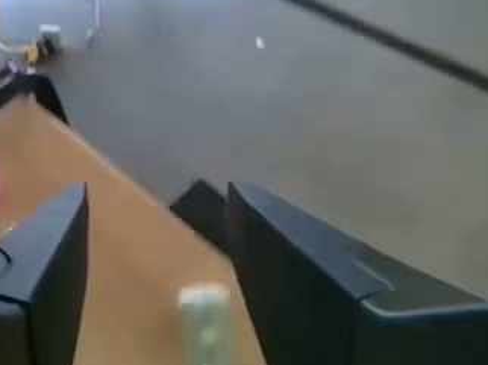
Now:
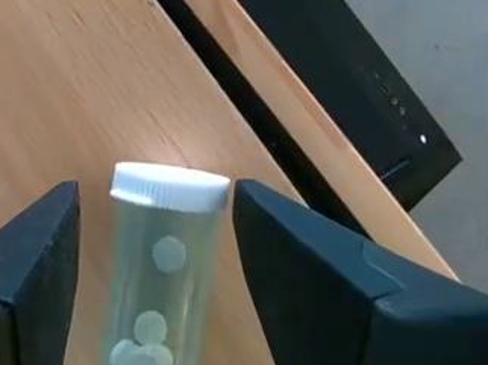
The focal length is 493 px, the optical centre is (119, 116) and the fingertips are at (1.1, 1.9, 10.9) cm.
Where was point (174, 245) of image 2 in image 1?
[208, 330]
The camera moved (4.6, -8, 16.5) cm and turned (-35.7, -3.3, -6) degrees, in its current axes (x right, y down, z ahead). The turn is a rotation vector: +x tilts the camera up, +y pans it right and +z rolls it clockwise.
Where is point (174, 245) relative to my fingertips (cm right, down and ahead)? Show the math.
In image 1: (208, 330)
Lens distortion: small
Without the rotation = (208, 330) rotated by (35.7, 3.3, 6) degrees = (226, 19)
Shift in y = 19 − 245 = -226 px
Pixels from centre = 19 − 116 = -97 px
Depth = (focal length × move down − pixels from centre × move ahead) / shift = (493 × (-8) − (-97) × 16.5) / (-226) = (-3944 − (-1600.5)) / (-226) = -2343.5 / (-226) = 10.4 cm
Right of the camera = (x − centre x) × depth / focal length = (174 − 119) × 10.4 / 493 = 1.2 cm
Down from the camera = (y − centre y) × depth / focal length = (245 − 116) × 10.4 / 493 = 2.7 cm
Offset = (right, down, depth) − fingertips = (1.2, 2.7, 10.4) − (1.1, 1.9, 10.9) = (0.1, 0.8, -0.5) cm
Would the fingertips close on that exact spot? yes
